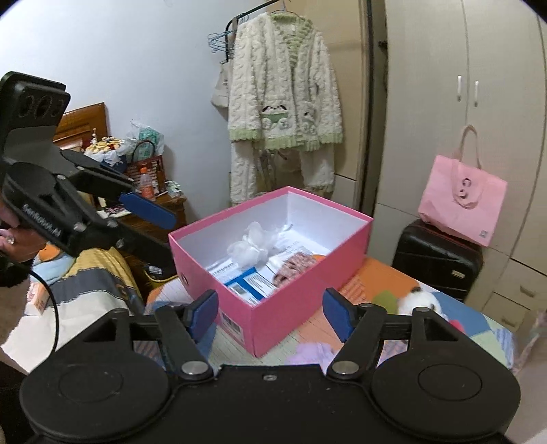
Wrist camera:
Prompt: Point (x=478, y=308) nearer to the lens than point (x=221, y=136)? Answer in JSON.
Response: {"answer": true}

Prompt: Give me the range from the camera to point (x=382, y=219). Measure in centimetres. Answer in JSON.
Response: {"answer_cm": 114.0}

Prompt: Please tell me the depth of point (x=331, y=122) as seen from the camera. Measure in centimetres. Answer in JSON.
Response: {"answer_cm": 109.4}

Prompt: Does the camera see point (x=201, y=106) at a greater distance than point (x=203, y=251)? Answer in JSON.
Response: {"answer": true}

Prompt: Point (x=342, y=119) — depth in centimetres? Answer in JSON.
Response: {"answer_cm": 120.0}

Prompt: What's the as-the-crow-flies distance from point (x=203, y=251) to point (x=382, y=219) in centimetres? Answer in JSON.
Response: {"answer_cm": 96.2}

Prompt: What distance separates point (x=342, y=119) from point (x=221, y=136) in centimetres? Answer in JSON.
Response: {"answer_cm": 79.5}

